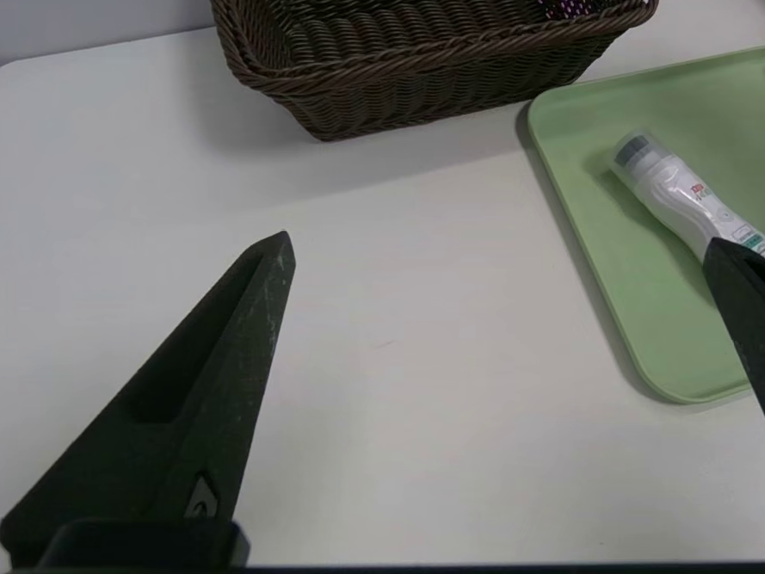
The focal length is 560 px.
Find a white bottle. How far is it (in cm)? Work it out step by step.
Pixel: (667, 185)
Edge pixels: (684, 242), (721, 201)
Apparent size = sqrt((721 - 684)^2 + (242 - 201)^2) = 55 px
True size ≈ 3.5 cm
Distance = focal length * true size / apparent size = 560 * 3.5 / 55 = 35.6 cm
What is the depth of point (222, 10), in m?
0.359
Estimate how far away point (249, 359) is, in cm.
9.5
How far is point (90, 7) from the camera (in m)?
0.460
